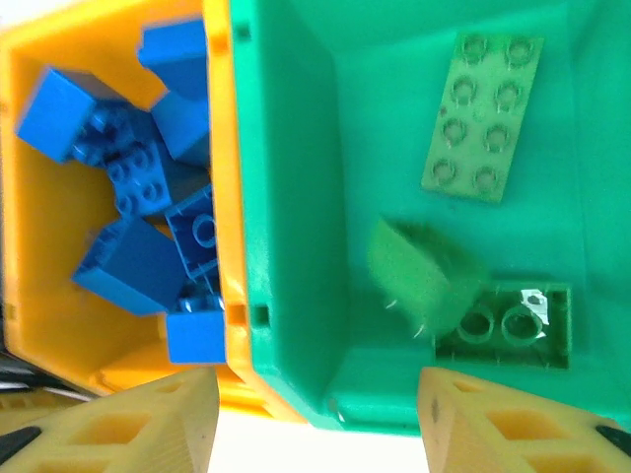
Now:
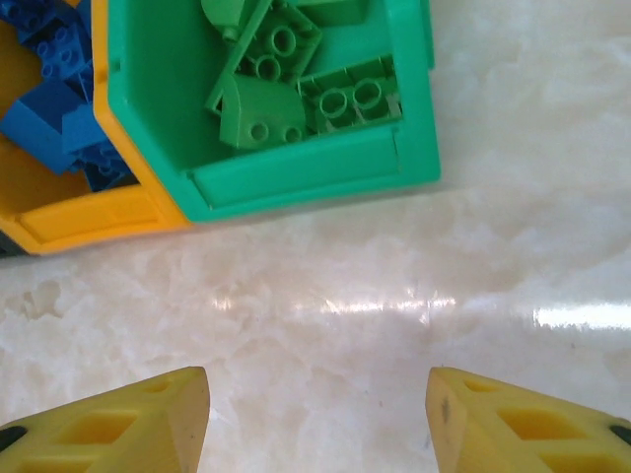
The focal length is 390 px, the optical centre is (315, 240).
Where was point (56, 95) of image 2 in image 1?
[140, 243]
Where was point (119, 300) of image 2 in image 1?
hidden
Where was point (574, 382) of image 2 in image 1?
out of view
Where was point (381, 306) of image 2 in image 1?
out of view
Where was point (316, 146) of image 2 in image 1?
hidden
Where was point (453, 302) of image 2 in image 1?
out of view
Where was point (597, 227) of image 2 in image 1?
out of view
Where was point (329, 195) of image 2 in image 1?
hidden
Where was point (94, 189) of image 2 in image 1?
hidden
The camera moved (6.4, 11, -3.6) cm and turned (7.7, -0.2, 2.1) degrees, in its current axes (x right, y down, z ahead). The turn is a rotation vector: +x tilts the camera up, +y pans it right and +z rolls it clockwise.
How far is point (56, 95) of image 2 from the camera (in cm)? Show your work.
In image 1: (140, 243)
Lens distortion: small
With the camera's turn undone = (140, 243) rotated by (-7.7, 0.2, -2.1) degrees = (141, 302)
Disparity in y = 302 − 95 = 207 px
Pixels from centre = 302 − 240 = 62 px
Depth = (focal length × move down − pixels from centre × move ahead) / disparity = (390 × 11 − 62 × (-3.6)) / 207 = (4290 − (-223.2)) / 207 = 4513.2 / 207 = 21.8 cm
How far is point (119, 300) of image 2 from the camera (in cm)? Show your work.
In image 1: hidden, so can't triangulate
Depth by eye ≈ 24.7 cm
